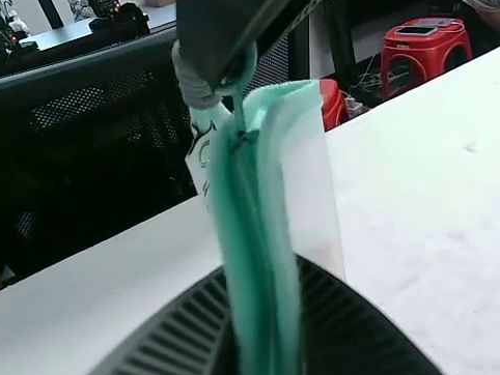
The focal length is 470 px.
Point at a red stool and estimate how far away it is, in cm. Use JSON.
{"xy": [429, 41], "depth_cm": 153.7}
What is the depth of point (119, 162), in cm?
53.9
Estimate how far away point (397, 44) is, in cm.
160.8
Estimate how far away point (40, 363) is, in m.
0.39
